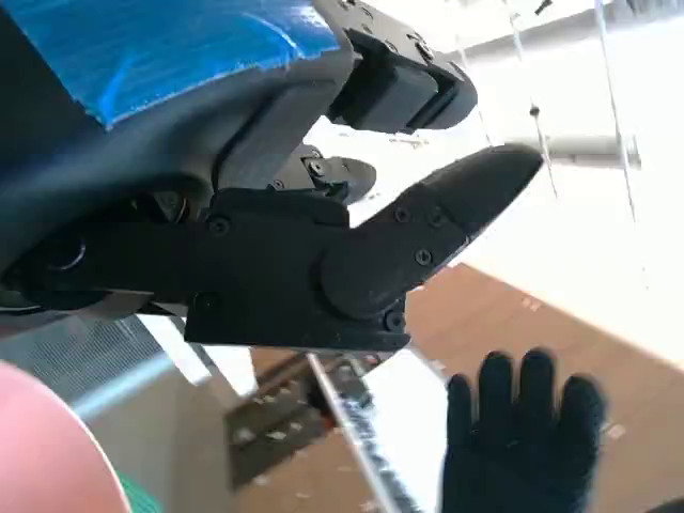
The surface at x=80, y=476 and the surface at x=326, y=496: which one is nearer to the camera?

the surface at x=80, y=476

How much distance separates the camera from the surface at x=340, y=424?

7.3 feet

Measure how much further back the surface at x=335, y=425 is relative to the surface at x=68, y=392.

3.6 feet

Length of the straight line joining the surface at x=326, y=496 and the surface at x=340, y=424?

1.3 feet

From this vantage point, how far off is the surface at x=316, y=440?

7.2 feet

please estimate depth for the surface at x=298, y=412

8.0 feet

